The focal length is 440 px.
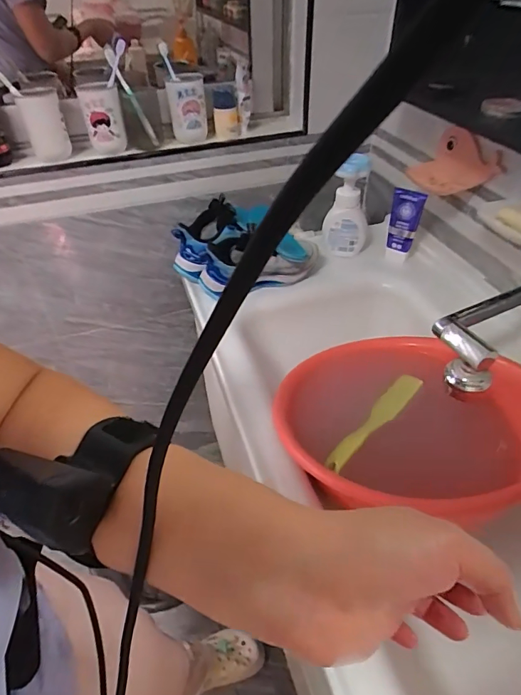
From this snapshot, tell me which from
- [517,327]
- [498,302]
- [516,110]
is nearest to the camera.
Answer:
[498,302]

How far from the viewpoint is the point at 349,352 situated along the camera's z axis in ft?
2.402

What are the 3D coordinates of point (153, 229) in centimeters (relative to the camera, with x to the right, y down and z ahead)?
(-24.7, -27.2, 101.5)

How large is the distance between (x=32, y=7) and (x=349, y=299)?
1623 millimetres

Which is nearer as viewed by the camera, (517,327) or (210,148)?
(517,327)

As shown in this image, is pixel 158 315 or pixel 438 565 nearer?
pixel 438 565

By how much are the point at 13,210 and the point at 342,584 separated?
3.160 ft

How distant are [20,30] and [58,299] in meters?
1.138

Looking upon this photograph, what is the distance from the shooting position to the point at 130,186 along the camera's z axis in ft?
3.057

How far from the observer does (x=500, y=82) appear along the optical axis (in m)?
0.668

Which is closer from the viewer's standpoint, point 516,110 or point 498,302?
point 498,302

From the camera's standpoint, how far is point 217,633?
1093 millimetres

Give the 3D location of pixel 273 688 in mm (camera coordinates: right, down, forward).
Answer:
(31, 814, 1051)

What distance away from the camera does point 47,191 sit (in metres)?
0.883

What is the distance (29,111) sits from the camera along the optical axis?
837 mm

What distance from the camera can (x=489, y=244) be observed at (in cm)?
79.3

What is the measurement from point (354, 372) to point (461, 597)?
0.451 m

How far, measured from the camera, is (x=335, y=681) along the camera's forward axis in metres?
0.373

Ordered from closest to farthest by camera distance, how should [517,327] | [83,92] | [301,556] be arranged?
[301,556], [517,327], [83,92]

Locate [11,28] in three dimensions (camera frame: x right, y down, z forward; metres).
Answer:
(-0.871, -1.113, 1.535)

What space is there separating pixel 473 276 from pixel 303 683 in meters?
0.775

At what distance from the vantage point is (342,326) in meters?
0.814

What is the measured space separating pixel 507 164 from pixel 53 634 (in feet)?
2.752
